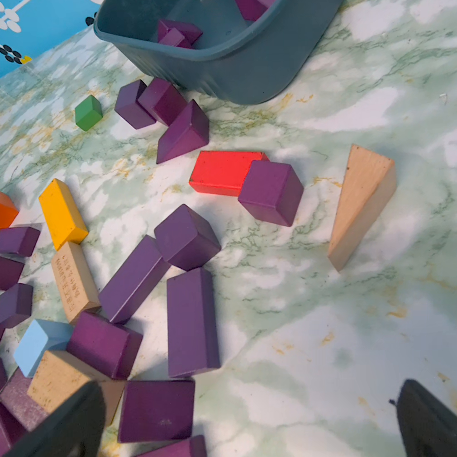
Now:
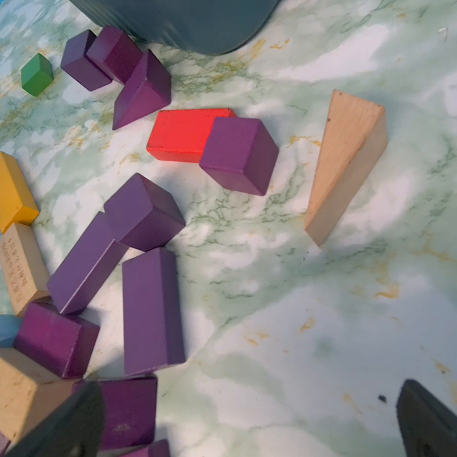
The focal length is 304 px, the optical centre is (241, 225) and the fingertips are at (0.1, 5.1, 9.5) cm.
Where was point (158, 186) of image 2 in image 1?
[198, 215]
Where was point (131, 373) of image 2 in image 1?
[174, 376]
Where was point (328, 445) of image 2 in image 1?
[345, 441]
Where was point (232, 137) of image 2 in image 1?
[267, 178]
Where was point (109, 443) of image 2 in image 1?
[153, 435]
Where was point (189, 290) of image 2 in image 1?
[223, 305]
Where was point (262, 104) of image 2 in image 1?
[289, 148]
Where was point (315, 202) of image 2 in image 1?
[336, 235]
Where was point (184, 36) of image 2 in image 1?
[223, 88]
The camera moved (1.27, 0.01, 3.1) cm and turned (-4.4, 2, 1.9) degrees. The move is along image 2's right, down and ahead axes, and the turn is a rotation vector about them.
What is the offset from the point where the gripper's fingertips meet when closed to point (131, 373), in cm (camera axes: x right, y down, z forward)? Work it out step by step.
Same point in image 1: (174, 376)
Lens distortion: small
Corrected for the turn = (174, 376) rotated by (4.4, -2, -1.9) degrees = (170, 351)
Parallax in x = 170 - 131 = 39 px
Pixels from centre = 170 - 241 = -71 px
Depth = (focal length · move right - pixels from centre · move ahead) / parallax = (304 · 1.27 - (-71) · 3.1) / 39 = (386.08 - (-220.1)) / 39 = 606.18 / 39 = 15.5 cm
Right of the camera ≈ -5.6 cm
Down from the camera ≈ 7.1 cm
From the fingertips = (right, down, depth) - fingertips = (-5.6, 7.1, 15.5) - (0.1, 5.1, 9.5) = (-5.7, 2.0, 6.0) cm
Between the fingers? no
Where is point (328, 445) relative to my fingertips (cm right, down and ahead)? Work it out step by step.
Same point in image 1: (345, 441)
Lens distortion: small
Corrected for the turn = (345, 441) rotated by (4.4, -2, -1.9) degrees = (335, 402)
Parallax in y = 402 - 445 = -43 px
Pixels from centre = 402 - 225 = 177 px
Depth = (focal length · move down - pixels from centre · move ahead) / parallax = (304 · 0.01 - 177 · 3.1) / (-43) = (3.04 - 548.7) / (-43) = -545.66 / (-43) = 12.7 cm
Right of the camera ≈ 3.6 cm
Down from the camera ≈ 8.6 cm
From the fingertips = (right, down, depth) - fingertips = (3.6, 8.6, 12.7) - (0.1, 5.1, 9.5) = (3.5, 3.5, 3.2) cm
Between the fingers? no
